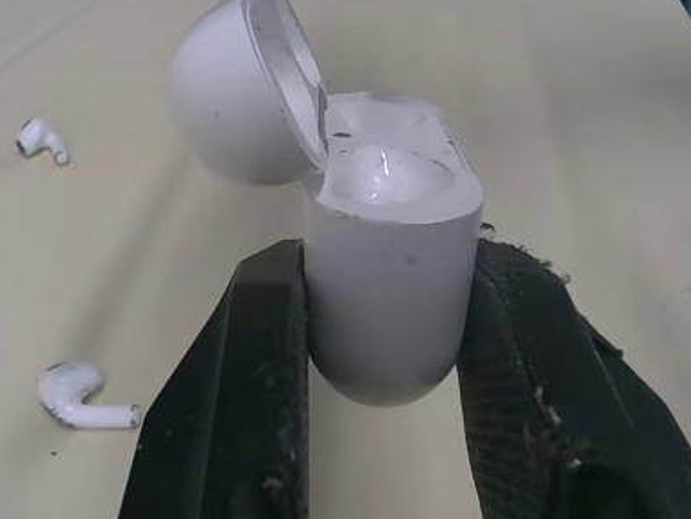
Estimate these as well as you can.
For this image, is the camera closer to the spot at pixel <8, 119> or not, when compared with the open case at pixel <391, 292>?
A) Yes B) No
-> B
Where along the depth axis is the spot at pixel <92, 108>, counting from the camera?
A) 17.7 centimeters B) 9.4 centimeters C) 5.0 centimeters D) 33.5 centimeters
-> D
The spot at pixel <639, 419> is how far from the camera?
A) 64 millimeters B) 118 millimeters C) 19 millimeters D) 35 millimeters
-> A
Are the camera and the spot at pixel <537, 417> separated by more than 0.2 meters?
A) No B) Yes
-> A
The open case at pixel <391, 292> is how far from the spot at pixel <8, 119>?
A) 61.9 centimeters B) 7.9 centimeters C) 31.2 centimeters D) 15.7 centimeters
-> C
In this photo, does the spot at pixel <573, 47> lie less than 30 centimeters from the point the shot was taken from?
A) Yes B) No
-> B
